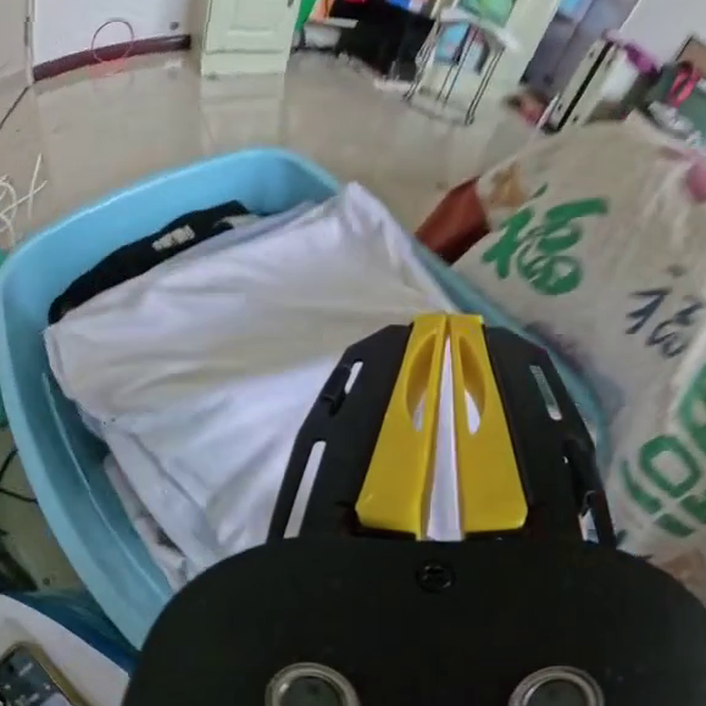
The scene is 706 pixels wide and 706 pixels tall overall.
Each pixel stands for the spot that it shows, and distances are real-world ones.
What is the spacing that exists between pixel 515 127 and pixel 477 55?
0.744 metres

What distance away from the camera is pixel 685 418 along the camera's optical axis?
0.231 meters

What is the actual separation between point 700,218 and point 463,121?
255.4 cm

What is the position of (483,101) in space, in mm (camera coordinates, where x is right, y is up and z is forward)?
(1082, 2300, 2437)

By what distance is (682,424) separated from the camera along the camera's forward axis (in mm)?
233

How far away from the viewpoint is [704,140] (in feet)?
4.195

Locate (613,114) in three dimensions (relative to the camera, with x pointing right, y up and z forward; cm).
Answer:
(202.9, 194.7, 177.9)

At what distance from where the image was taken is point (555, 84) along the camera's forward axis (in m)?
2.284

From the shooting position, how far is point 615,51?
55.98 inches

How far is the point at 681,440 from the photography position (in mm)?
235

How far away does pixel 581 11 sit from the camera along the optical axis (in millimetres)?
1652

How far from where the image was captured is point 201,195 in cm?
73.9

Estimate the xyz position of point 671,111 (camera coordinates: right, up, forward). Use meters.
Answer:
(2.211, 1.741, 1.323)

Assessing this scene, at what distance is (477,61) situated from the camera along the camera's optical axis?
2.124m

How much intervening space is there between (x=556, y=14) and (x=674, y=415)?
378.4cm
